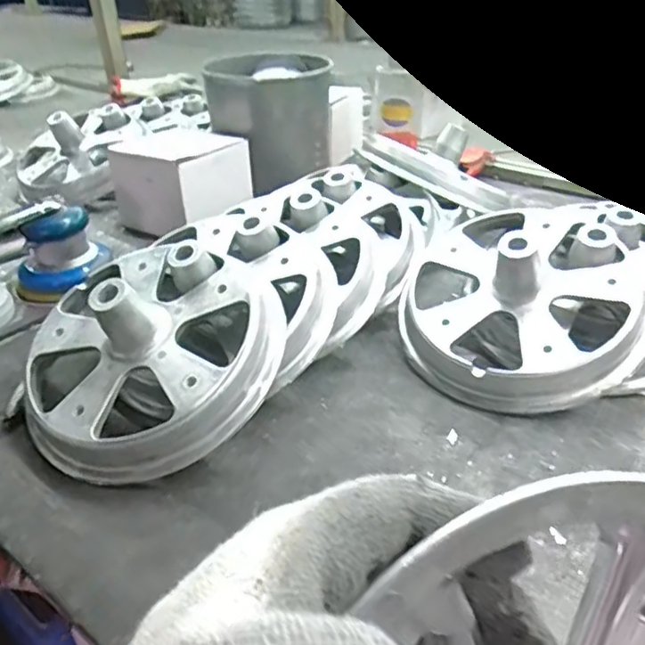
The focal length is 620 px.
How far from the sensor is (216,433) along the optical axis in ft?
1.423

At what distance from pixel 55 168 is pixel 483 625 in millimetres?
880

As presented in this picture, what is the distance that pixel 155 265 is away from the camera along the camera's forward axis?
516 mm

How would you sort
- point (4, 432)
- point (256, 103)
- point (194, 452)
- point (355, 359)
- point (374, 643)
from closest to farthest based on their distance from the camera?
point (374, 643) < point (194, 452) < point (4, 432) < point (355, 359) < point (256, 103)

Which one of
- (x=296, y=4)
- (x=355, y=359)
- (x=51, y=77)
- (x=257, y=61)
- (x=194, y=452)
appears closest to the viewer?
(x=194, y=452)

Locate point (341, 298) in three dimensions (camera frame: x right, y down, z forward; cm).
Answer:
(1.7, -2.0, 53.4)

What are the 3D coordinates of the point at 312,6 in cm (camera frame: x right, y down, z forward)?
(-3.9, -121.6, 236.8)

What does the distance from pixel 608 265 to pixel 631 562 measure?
0.360 metres

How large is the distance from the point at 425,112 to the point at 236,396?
30.30 inches

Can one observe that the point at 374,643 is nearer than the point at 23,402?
Yes

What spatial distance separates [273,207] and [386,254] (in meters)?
0.133

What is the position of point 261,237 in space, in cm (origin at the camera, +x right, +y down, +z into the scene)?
(-5.4, -7.6, 54.7)

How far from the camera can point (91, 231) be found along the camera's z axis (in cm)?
79.2

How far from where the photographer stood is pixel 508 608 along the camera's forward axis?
19.3 cm

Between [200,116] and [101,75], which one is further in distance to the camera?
[101,75]

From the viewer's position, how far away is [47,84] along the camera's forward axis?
1463 mm

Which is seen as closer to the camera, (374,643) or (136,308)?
(374,643)

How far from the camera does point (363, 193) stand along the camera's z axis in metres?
0.659

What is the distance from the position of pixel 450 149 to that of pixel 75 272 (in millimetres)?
455

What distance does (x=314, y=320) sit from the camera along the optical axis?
50.6 cm

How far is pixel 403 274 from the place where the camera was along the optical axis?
1.953ft

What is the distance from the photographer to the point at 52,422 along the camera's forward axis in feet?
1.446

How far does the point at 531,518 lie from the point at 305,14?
250.9 centimetres
